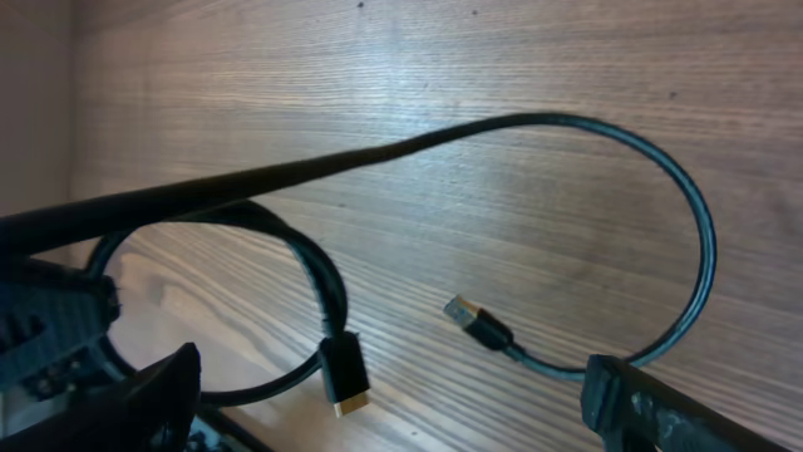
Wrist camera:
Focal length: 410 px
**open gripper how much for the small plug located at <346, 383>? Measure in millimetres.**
Approximately 15mm.

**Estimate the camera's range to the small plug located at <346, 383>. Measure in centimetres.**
It's roughly 14.8cm from the lens.

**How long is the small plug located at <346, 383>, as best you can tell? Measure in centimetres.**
Looks like 2.8cm.

